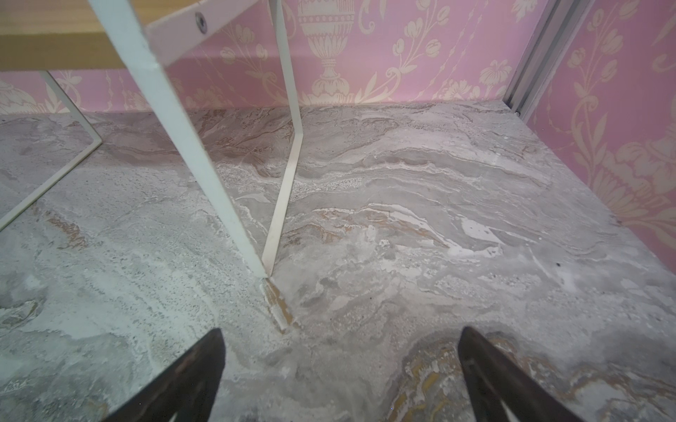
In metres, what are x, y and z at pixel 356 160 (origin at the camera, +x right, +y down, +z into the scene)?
(0.023, -0.055, 0.297)

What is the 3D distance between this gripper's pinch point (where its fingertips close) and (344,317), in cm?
8.5

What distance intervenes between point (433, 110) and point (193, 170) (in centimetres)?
36.0

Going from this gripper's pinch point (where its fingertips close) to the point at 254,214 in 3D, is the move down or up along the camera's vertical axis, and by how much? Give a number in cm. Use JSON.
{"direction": "up", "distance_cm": 4.4}

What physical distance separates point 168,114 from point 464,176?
278mm

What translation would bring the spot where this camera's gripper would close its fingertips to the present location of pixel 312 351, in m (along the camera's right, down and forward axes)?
(-0.018, 0.041, 0.066)

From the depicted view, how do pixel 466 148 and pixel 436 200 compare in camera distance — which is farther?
pixel 466 148

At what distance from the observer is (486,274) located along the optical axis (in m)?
0.19

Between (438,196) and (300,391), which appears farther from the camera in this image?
(438,196)

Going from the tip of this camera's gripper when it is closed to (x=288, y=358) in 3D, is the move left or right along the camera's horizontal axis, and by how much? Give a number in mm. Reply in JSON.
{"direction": "left", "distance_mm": 34}

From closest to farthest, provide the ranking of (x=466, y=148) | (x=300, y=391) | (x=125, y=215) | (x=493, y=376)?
(x=493, y=376) < (x=300, y=391) < (x=125, y=215) < (x=466, y=148)

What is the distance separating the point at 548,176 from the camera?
0.27m

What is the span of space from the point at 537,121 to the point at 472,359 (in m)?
0.46

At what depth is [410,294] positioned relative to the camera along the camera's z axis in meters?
0.18

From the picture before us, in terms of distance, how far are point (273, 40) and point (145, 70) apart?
0.34 metres

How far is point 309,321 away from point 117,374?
0.418 ft

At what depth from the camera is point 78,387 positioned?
0.15m

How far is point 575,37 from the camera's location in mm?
328

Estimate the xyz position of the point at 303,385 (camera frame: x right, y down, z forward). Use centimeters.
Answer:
(-2.2, 10.5, 14.9)

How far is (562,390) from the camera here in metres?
0.14

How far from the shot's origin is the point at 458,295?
184mm

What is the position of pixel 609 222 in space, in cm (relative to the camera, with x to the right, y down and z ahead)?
(25.8, 1.4, 22.5)

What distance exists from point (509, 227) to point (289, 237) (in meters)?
0.21

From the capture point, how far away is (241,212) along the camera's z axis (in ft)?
0.81

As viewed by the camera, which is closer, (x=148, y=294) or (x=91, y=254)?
(x=148, y=294)

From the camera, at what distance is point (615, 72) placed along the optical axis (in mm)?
284

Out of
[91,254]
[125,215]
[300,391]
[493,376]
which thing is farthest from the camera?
[125,215]
